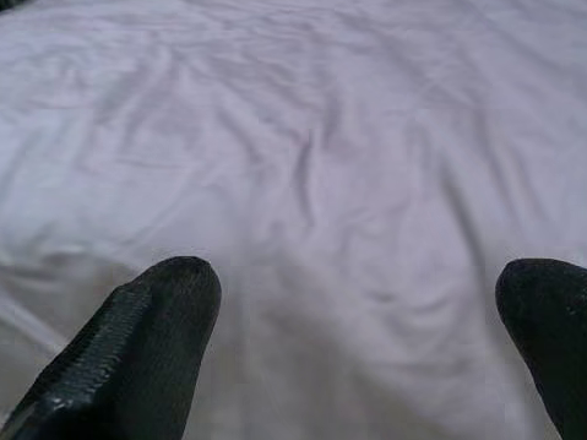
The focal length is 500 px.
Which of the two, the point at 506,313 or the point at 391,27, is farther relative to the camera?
the point at 391,27

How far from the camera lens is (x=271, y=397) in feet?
1.031

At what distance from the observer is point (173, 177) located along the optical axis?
1.260 ft

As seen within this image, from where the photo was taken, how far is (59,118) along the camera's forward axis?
51.1cm

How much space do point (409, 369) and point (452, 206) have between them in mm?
97

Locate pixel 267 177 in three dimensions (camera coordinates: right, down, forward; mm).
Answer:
(-18, -30, 355)

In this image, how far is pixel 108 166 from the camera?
41.6cm

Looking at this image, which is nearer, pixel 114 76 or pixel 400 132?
pixel 400 132

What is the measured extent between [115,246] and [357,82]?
0.873 ft

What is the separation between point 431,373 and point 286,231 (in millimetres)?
121

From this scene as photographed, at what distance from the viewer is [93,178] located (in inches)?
15.92

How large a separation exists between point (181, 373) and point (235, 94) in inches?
17.59

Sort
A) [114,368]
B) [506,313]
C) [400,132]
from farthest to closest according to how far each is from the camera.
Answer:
[400,132] → [506,313] → [114,368]

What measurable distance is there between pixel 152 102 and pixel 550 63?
386 millimetres

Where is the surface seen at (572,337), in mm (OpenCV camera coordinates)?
(43, 18, 72)

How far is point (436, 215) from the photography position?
28.6cm

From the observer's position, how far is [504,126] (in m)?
0.330

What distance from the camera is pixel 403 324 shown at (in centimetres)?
26.2

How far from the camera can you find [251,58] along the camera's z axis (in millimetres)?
608

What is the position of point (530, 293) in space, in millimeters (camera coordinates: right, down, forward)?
(43, 13, 87)

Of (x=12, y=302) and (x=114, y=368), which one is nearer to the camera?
(x=114, y=368)

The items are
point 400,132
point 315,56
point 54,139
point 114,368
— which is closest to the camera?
point 114,368

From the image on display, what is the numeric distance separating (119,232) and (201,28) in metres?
0.489
